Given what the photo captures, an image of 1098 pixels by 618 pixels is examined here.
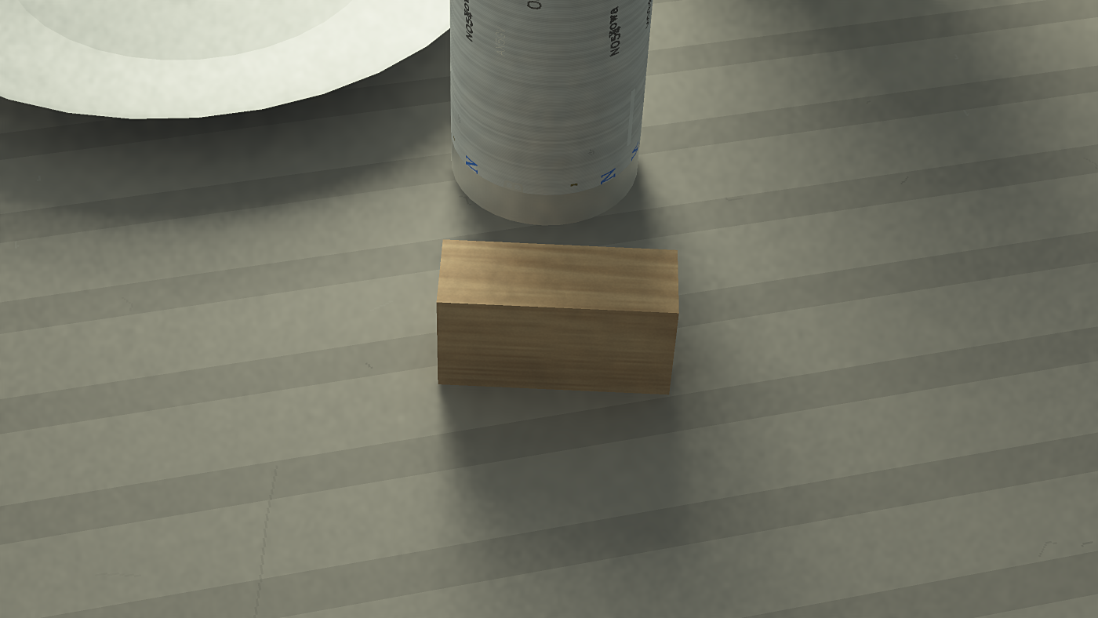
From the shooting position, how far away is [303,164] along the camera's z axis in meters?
0.685

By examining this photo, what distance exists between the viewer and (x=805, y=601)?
558mm

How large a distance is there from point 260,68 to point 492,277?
0.555 feet

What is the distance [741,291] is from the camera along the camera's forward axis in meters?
0.647

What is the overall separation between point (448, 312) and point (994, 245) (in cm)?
21.0

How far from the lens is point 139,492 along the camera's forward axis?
0.578 m

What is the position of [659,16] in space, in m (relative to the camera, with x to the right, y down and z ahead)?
(0.045, -0.119, 0.754)

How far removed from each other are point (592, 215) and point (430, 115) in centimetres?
8.2

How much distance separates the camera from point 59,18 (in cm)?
73.4

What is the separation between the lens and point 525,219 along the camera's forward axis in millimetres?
666

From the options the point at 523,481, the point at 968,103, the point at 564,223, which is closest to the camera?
the point at 523,481

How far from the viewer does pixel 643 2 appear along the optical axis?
0.617 meters

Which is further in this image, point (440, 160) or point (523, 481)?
point (440, 160)

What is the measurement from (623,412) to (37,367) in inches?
7.68

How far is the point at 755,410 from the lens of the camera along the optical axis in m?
0.610

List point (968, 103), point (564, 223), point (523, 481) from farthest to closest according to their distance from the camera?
point (968, 103), point (564, 223), point (523, 481)

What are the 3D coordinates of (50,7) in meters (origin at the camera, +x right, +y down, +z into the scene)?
(-0.199, -0.121, 0.739)

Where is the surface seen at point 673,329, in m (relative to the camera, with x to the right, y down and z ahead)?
(0.040, 0.007, 0.590)

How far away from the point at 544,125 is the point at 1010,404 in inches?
7.19

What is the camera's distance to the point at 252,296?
63.8 centimetres

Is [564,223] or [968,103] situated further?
[968,103]

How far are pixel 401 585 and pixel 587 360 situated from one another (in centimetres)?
9.9
